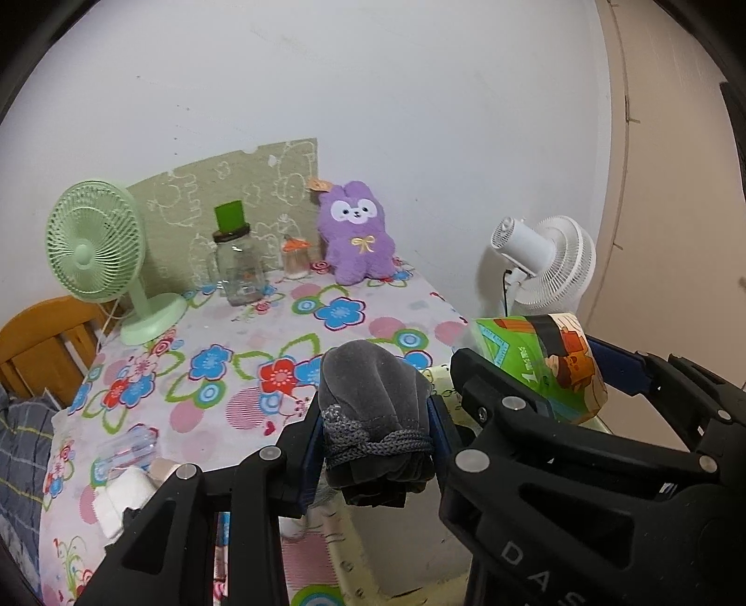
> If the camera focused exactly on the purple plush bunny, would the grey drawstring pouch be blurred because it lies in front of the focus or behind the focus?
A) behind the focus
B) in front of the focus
B
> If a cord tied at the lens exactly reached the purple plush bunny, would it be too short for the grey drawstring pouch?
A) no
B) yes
A
